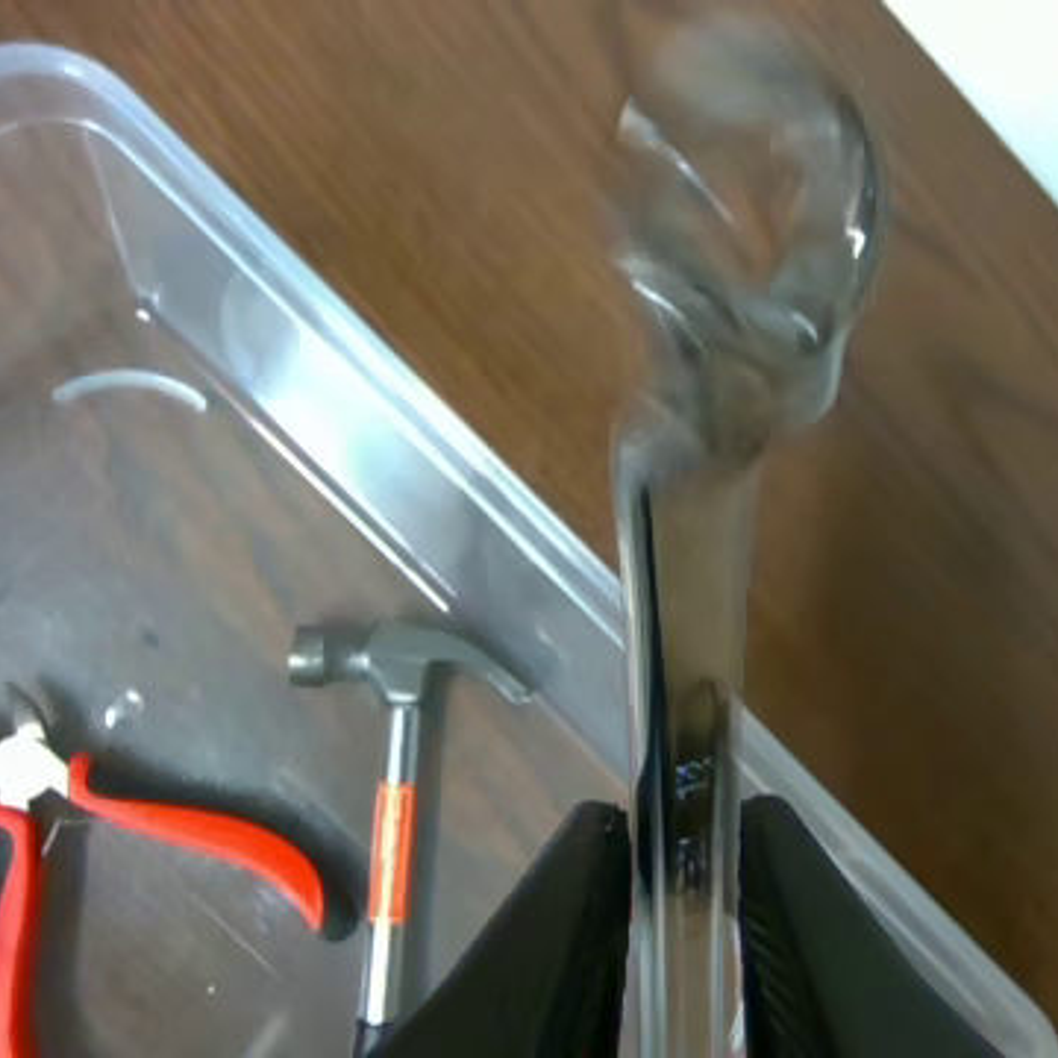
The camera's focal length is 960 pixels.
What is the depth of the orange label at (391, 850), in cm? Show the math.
Real size ≈ 3.6 cm
Endpoints: (386, 921), (397, 786)
Size in pixels = √((397 - 386)² + (921 - 786)²) = 135 px
Distance = focal length · real size / size in pixels = 960 · 3.6 / 135 = 25.6 cm
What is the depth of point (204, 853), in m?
0.25
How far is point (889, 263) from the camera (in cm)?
37.7
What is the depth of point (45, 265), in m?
0.24
